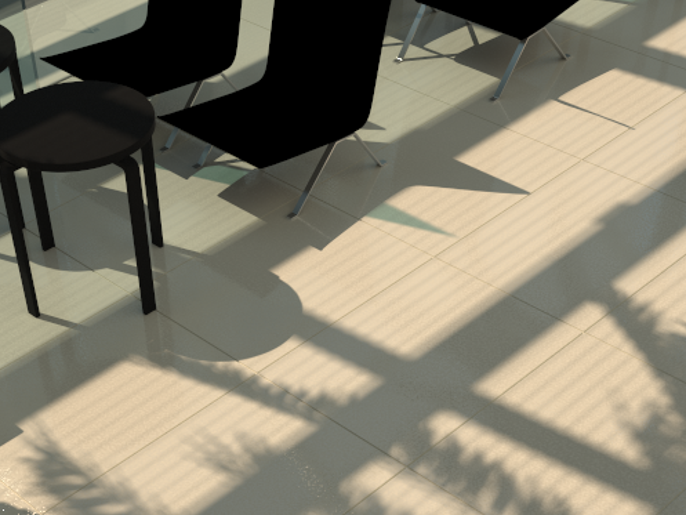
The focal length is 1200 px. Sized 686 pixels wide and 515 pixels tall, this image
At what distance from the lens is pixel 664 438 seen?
474 centimetres

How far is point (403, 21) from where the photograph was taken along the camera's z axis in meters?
7.75

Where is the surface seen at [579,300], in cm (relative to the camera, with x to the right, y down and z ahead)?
(102, 20, 548)

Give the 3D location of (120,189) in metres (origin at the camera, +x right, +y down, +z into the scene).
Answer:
(-1.12, -0.33, 6.24)

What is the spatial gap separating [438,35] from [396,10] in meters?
0.41

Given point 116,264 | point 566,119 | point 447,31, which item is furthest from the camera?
point 447,31

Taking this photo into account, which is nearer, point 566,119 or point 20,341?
point 20,341

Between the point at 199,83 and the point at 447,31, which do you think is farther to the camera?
the point at 447,31

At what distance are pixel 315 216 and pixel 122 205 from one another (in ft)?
3.15

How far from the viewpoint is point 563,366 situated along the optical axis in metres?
5.10

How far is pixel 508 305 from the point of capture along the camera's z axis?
544 cm

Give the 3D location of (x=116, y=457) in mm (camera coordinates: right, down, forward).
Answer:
(-878, 756, 4619)

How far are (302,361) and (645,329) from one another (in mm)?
1455

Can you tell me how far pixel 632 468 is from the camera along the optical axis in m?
4.60

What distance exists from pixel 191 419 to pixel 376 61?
211 centimetres

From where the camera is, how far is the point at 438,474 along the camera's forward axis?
456 cm

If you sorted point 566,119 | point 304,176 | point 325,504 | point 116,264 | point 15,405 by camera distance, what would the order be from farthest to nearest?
point 566,119, point 304,176, point 116,264, point 15,405, point 325,504

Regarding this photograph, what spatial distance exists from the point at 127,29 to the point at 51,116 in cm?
234

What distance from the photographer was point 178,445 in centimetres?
468

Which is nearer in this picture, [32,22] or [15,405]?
[15,405]

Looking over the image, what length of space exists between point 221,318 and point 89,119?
3.23ft

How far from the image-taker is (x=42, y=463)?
181 inches

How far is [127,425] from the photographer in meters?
4.77
